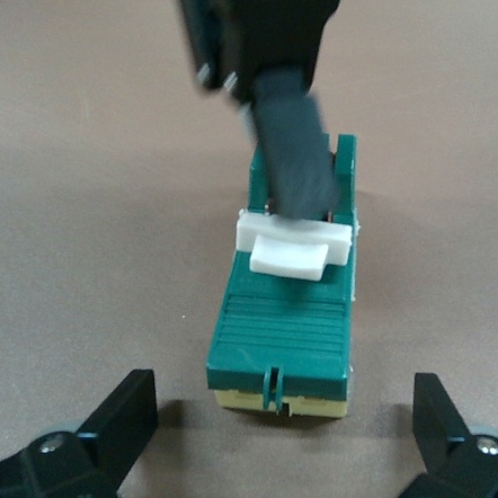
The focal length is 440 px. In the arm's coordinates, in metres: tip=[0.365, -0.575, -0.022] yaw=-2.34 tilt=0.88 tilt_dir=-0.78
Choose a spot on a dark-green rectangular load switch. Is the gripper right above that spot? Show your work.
Dark-green rectangular load switch: at (284, 341)
Where the gripper would land: (285, 397)
Offset right in the image ≈ 0.002 m
Offset up in the image ≈ 0.001 m
Image right, in the arm's axes = (cos(yaw), sin(yaw)) = (cos(-2.34), sin(-2.34)) = (-0.696, -0.718)
Image up, in the arm's axes = (-sin(yaw), cos(yaw)) = (0.718, -0.696)
Move = offset right × image right + offset up × image up = 0.002 × (-0.696, -0.718) + 0.001 × (0.718, -0.696) = (-0.001, -0.002) m
Target = tip + move = (0.365, -0.575) + (-0.001, -0.002) = (0.364, -0.577) m
Distance to move = √((-0.001)² + (-0.002)²) = 0.002 m
Lined up (within 0.02 m)? 0.002 < 0.02, so yes
